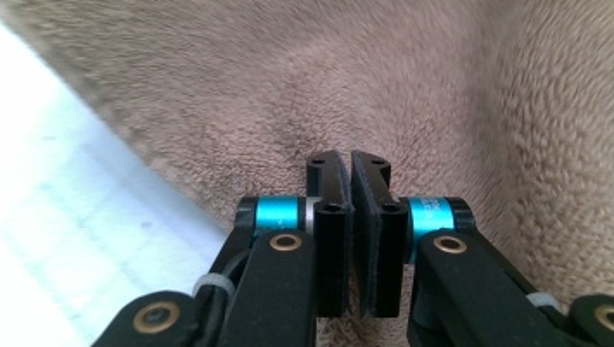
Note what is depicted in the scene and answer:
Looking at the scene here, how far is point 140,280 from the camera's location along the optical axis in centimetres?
12.0

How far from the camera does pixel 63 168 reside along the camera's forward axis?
13.9 centimetres

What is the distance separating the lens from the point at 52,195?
135 millimetres

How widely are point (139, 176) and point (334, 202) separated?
0.086 meters

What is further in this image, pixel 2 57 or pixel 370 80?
pixel 2 57

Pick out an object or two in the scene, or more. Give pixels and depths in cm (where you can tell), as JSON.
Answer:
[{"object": "white gridded mat", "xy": [45, 218], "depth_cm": 13.1}, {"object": "brown towel", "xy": [424, 69]}]

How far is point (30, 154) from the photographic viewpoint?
143 millimetres

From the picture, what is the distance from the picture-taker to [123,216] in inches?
5.10

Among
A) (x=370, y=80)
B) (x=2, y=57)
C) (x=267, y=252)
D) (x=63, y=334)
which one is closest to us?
(x=267, y=252)

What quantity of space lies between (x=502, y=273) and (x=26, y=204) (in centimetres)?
15.2

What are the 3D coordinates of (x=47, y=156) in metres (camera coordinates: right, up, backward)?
(-0.099, 0.007, -0.142)

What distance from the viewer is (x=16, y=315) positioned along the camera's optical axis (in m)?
0.118

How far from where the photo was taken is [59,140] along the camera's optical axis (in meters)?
0.145

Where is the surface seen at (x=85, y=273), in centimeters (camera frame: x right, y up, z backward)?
(-7.2, -3.3, -12.2)

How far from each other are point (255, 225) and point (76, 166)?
9.5 centimetres

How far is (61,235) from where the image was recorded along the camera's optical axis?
0.128 m

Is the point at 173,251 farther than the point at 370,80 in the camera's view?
No

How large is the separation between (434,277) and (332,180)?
35 mm
